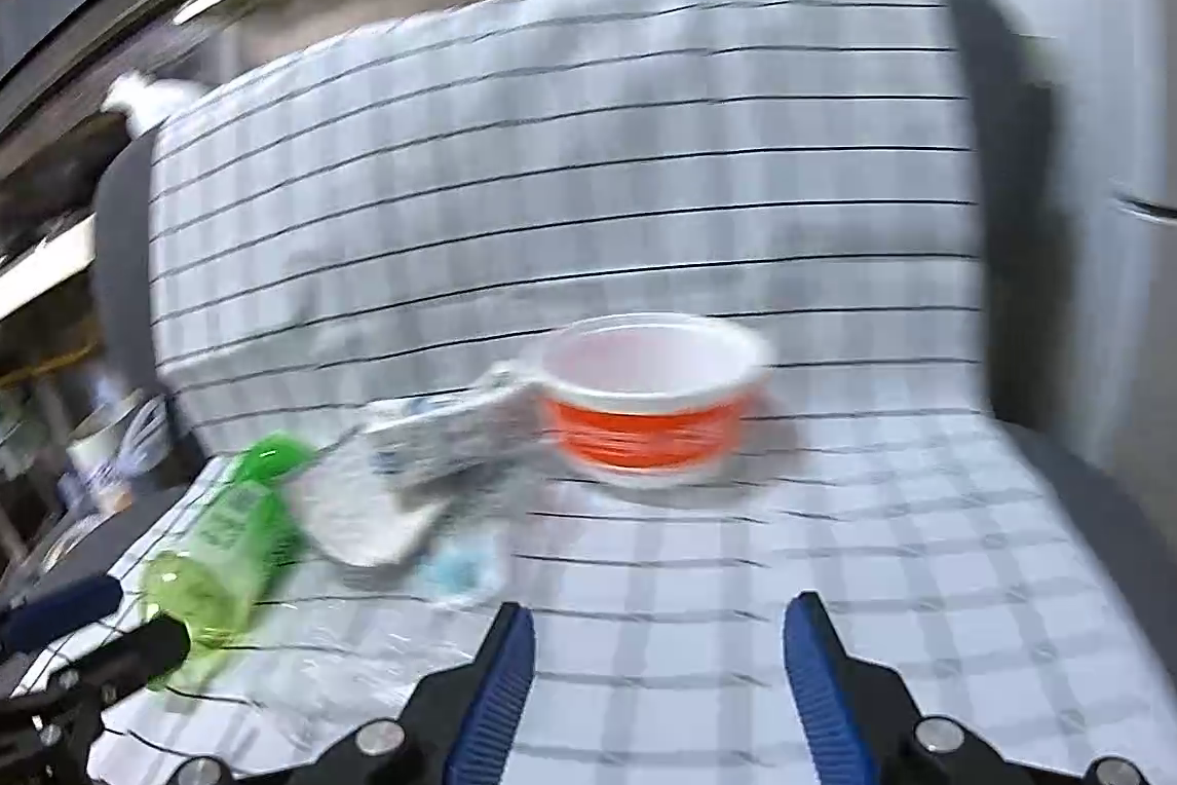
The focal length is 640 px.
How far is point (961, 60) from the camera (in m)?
0.348
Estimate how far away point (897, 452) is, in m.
0.396
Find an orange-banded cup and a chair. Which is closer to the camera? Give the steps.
Orange-banded cup: pixel (653, 414), depth ≈ 33.8 cm
Chair: pixel (1162, 553), depth ≈ 26.5 cm
Compare the depths: 26.5 < 33.8
Closer to the camera: chair
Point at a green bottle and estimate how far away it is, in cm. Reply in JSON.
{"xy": [232, 537], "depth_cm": 30.2}
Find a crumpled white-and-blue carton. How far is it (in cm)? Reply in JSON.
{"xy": [443, 435], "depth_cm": 34.6}
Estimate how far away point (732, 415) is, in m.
0.365
